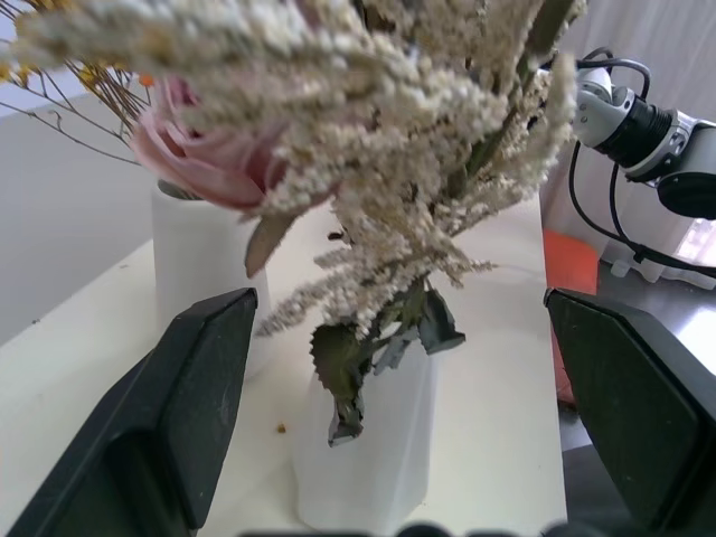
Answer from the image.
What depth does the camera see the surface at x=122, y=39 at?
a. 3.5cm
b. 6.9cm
b.
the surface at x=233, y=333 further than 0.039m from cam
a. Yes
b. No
a.
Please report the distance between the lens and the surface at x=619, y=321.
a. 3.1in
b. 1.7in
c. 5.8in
a.
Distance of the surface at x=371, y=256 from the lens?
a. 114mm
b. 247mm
a.
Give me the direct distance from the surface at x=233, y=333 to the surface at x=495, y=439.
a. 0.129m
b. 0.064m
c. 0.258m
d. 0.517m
c.
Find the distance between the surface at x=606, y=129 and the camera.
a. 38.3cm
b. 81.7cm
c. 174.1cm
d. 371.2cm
a.
